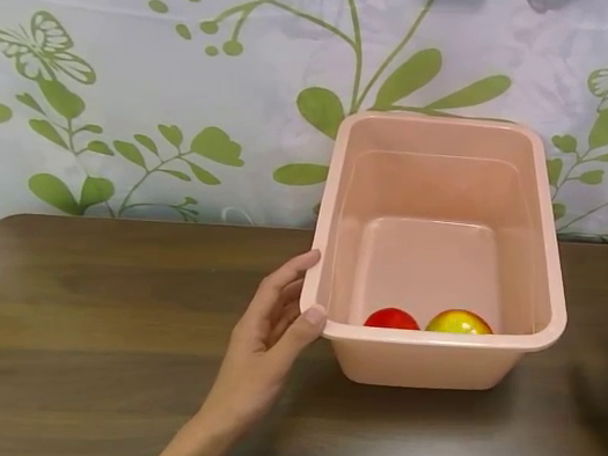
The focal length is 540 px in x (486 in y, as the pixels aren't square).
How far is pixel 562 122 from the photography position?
0.579m

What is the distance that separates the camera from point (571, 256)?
0.706 m

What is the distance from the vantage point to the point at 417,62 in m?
0.575

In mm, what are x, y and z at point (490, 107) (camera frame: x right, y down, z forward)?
(209, -154, 602)

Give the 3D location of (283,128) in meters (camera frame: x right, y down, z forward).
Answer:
(-0.019, -0.119, 0.635)

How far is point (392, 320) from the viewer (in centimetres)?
57.6

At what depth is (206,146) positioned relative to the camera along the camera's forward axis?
2.165ft

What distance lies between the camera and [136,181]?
781mm

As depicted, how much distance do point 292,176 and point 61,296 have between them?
30.4 centimetres

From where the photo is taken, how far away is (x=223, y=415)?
0.431m

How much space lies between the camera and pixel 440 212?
721mm

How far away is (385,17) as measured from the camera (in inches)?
21.17

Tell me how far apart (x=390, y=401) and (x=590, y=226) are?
38.3cm

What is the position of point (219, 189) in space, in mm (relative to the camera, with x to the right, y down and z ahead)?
(-99, -51, 732)

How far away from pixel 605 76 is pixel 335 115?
0.293 m
